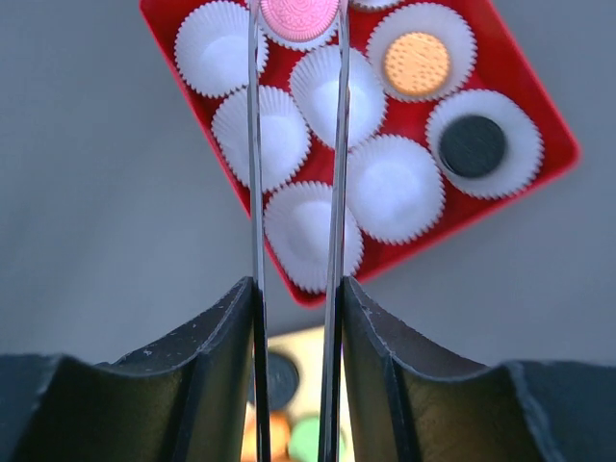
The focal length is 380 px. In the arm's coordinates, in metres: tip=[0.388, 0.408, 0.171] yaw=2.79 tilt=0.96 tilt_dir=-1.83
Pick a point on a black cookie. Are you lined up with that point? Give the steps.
Black cookie: pixel (472, 144)
Where the gripper would land if it went straight down: (322, 276)
Gap right in the image ~ 0.109 m
Gap up in the image ~ 0.097 m
Image right, in the arm's axes = (cos(yaw), sin(yaw)) = (cos(2.79), sin(2.79)) = (-0.939, 0.344)
Image up, in the arm's axes = (-sin(yaw), cos(yaw)) = (-0.344, -0.939)
Move = gap right * image right + gap up * image up = 0.109 * (-0.939, 0.344) + 0.097 * (-0.344, -0.939) = (-0.136, -0.054) m
New position = tip + move = (0.388, 0.408) + (-0.136, -0.054) = (0.252, 0.354) m
Length of the move = sqrt((-0.136)**2 + (-0.054)**2) = 0.146 m
Lined up (within 0.02 m)? 0.146 >= 0.02, so no
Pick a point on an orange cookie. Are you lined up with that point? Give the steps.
Orange cookie: pixel (415, 63)
Where the gripper would land if it went straight down: (322, 276)
Gap right in the image ~ 0.069 m
Gap up in the image ~ 0.160 m
Image right, in the arm's axes = (cos(yaw), sin(yaw)) = (cos(2.79), sin(2.79)) = (-0.939, 0.344)
Image up, in the arm's axes = (-sin(yaw), cos(yaw)) = (-0.344, -0.939)
Move = gap right * image right + gap up * image up = 0.069 * (-0.939, 0.344) + 0.160 * (-0.344, -0.939) = (-0.120, -0.127) m
New position = tip + move = (0.388, 0.408) + (-0.120, -0.127) = (0.268, 0.281) m
Length of the move = sqrt((-0.120)**2 + (-0.127)**2) = 0.175 m
Lined up (within 0.02 m)? 0.175 >= 0.02, so no
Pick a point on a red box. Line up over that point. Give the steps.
Red box: pixel (539, 168)
Where the gripper would land if it went straight down: (322, 276)
Gap right in the image ~ 0.150 m
Gap up in the image ~ 0.075 m
Image right, in the arm's axes = (cos(yaw), sin(yaw)) = (cos(2.79), sin(2.79)) = (-0.939, 0.344)
Image up, in the arm's axes = (-sin(yaw), cos(yaw)) = (-0.344, -0.939)
Move = gap right * image right + gap up * image up = 0.150 * (-0.939, 0.344) + 0.075 * (-0.344, -0.939) = (-0.167, -0.019) m
New position = tip + move = (0.388, 0.408) + (-0.167, -0.019) = (0.221, 0.389) m
Length of the move = sqrt((-0.167)**2 + (-0.019)**2) = 0.168 m
Lined up to begin with (within 0.02 m)? 0.168 >= 0.02, so no
